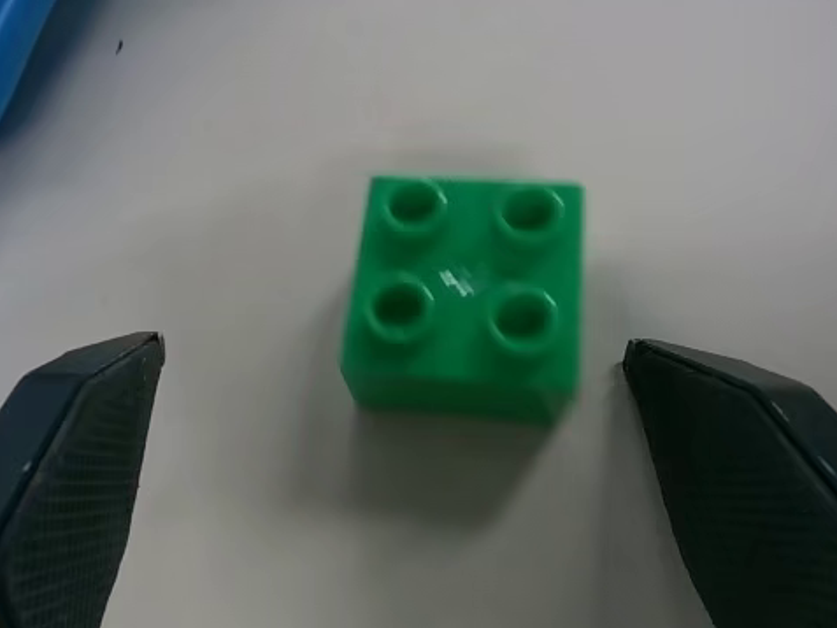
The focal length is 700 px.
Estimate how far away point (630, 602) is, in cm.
9.2
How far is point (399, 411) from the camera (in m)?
0.11
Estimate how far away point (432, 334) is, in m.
0.09
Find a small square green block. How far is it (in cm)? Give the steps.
Location: (462, 325)
Edges: (353, 289), (579, 306)
Size in pixels = sqrt((579 - 353)^2 + (306 - 289)^2) = 227 px
Physical size: about 3.1 cm
Distance from the camera = focal length * physical size / size in pixels = 700 * 3.1 / 227 = 9.6 cm
